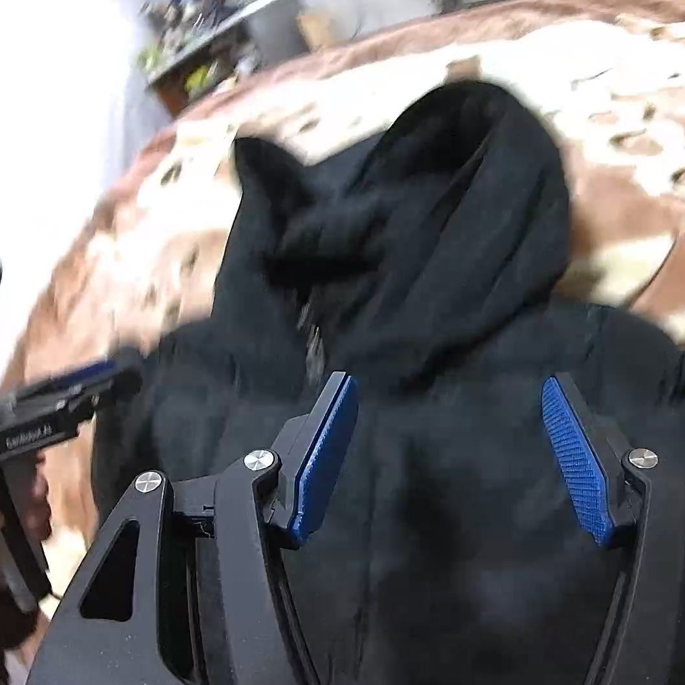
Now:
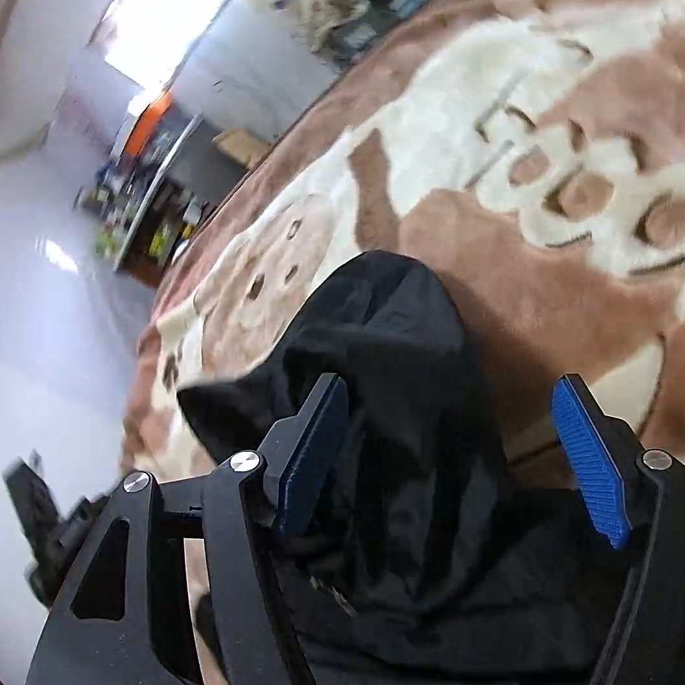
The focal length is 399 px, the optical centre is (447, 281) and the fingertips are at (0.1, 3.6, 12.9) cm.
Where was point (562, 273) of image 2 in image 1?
[610, 180]
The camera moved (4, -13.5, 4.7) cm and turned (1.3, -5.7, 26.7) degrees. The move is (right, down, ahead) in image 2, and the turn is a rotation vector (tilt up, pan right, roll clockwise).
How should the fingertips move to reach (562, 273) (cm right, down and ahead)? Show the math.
Match in image 1: (610, 180)
Lens distortion: too large to triangulate
Estimated depth ≈ 25.5 cm
Right of the camera ≈ 7.6 cm
Down from the camera ≈ -0.6 cm
Offset = (right, down, depth) - fingertips = (7.6, -0.6, 25.5) - (0.1, 3.6, 12.9) = (7.5, -4.2, 12.6) cm
Is that point where the fingertips would close? no
